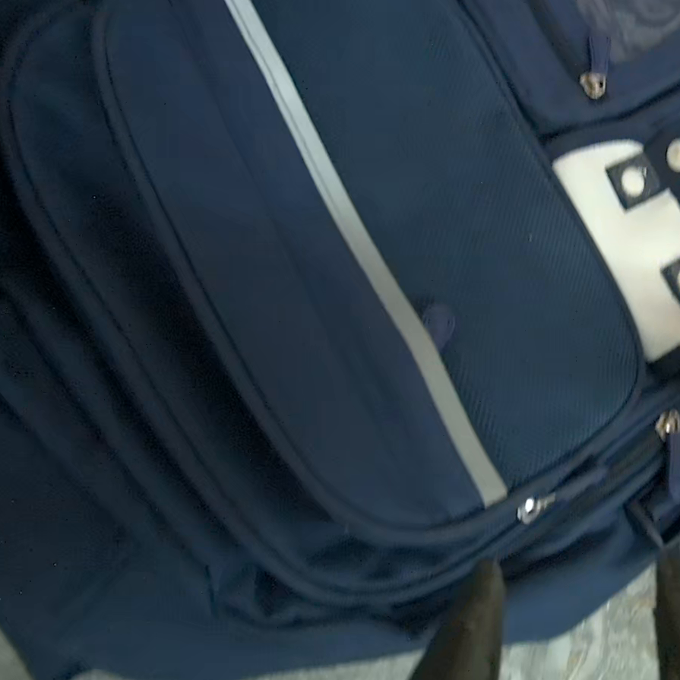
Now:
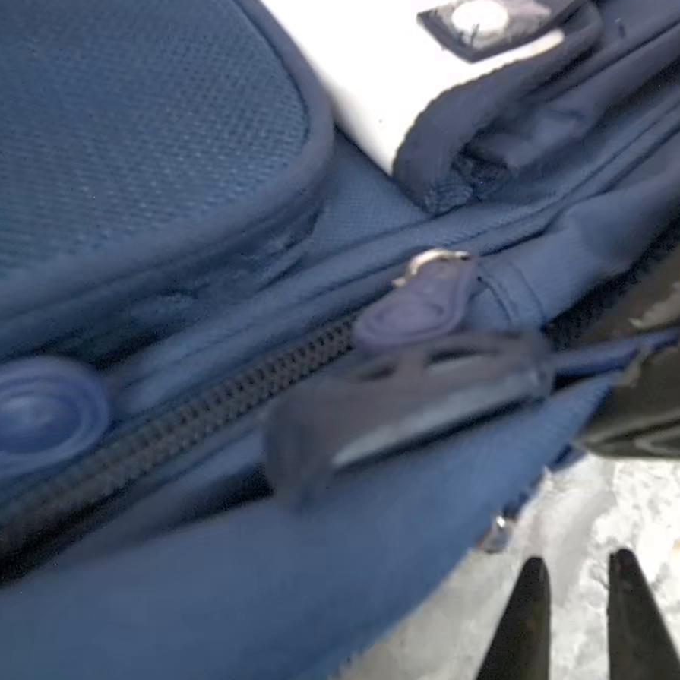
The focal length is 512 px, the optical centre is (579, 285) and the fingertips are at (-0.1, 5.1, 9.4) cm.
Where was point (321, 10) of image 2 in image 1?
[618, 249]
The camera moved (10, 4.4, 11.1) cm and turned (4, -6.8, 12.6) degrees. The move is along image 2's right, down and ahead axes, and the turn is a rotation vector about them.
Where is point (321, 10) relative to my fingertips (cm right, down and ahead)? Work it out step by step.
In image 1: (618, 249)
Lens distortion: small
With the camera's turn undone = (618, 249) rotated by (-4, 6.8, -12.6) degrees = (674, 270)
Parallax in x = 674 - 321 = 353 px
Pixels from centre = 674 - 579 = 95 px
Depth = (focal length * move right - pixels from centre * move ahead) / parallax = (512 * 10 - 95 * 11.1) / 353 = (5120 - 1054.5) / 353 = 4065.5 / 353 = 11.5 cm
Right of the camera ≈ -5.8 cm
Down from the camera ≈ -5.8 cm
Offset = (right, down, depth) - fingertips = (-5.8, -5.8, 11.5) - (-0.1, 5.1, 9.4) = (-5.7, -10.9, 2.1) cm
Would closing now pinch that exact spot? no
